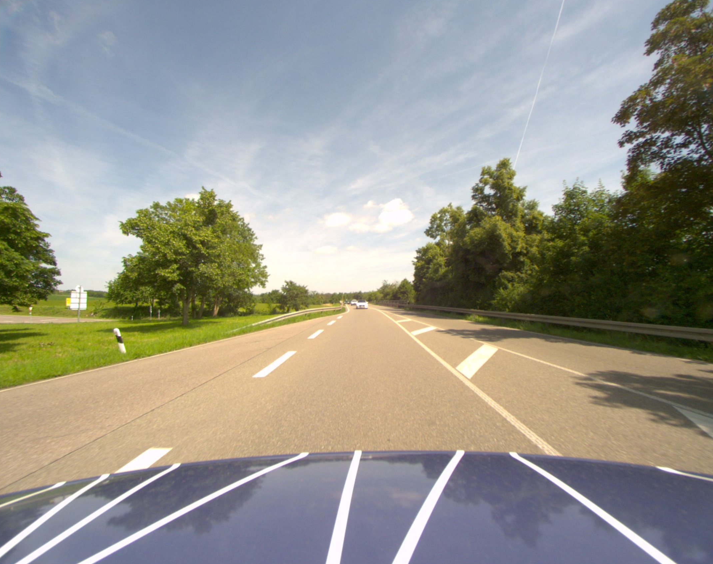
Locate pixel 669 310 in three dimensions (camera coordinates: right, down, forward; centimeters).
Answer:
(1081, 102, 1036)

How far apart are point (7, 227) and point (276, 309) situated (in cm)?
5923

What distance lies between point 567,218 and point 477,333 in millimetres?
9200

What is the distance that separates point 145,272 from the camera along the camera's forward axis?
2192 cm

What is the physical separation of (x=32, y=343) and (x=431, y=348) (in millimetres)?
23926

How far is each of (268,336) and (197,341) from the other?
3052 millimetres

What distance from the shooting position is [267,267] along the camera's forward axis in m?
43.4

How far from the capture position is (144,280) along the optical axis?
24.9m

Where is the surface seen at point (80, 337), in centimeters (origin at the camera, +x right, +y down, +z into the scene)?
(-1874, 382, 2043)

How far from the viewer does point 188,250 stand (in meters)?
22.8

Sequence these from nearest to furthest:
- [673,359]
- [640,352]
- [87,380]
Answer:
1. [87,380]
2. [673,359]
3. [640,352]

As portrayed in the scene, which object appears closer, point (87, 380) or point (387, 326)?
point (87, 380)

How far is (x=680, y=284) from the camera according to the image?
1023 cm

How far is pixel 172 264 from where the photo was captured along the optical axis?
23353mm

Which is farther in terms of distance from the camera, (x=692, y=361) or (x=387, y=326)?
(x=387, y=326)

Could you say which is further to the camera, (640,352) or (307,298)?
(307,298)

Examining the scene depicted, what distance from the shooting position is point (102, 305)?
7160cm

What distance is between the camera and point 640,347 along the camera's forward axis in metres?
9.28

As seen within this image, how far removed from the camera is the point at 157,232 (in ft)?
73.2

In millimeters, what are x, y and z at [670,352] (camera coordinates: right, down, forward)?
(8967, 2030, 8494)

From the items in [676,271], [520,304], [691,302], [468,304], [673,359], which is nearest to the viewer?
[673,359]

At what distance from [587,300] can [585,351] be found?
626 cm

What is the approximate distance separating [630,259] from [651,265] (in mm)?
1106
